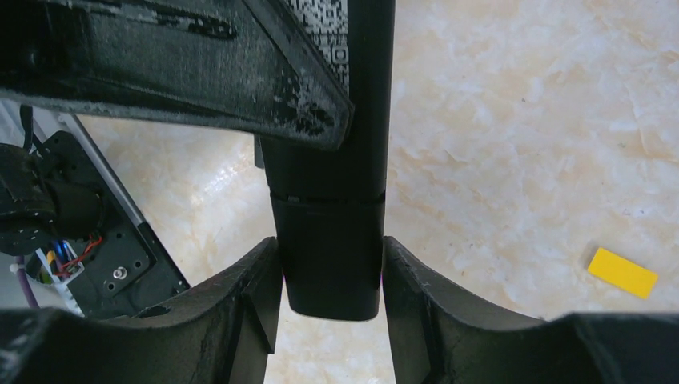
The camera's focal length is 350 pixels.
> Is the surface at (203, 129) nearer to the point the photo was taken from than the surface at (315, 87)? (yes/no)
No.
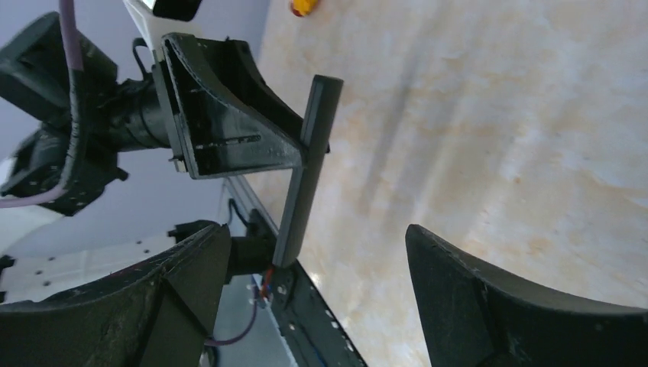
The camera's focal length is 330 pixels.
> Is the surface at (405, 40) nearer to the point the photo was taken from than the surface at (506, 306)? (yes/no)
No.
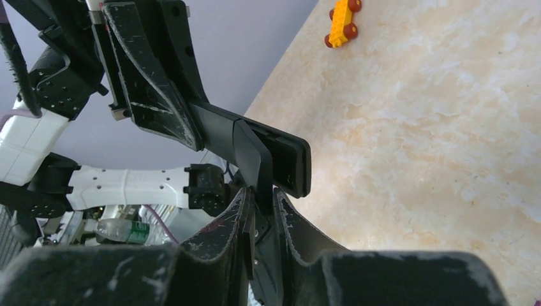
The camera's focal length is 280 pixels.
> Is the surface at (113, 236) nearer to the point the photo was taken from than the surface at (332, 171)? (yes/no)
No.
